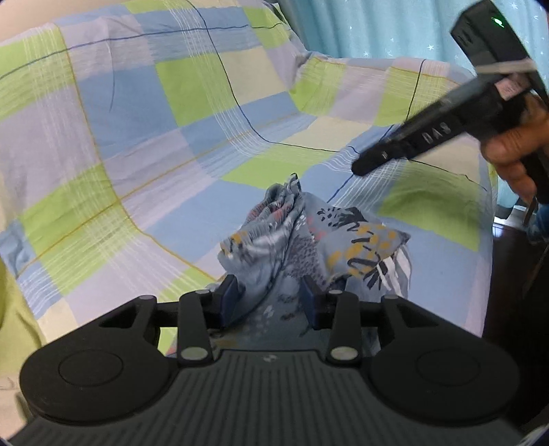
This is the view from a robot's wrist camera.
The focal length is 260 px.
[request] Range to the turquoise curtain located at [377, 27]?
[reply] 22.2 inches.
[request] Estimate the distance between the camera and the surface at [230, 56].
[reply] 20.2 inches.
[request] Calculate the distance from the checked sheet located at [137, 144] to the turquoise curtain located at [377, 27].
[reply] 29.5 inches.
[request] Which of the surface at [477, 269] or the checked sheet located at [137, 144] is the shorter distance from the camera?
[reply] The surface at [477, 269].
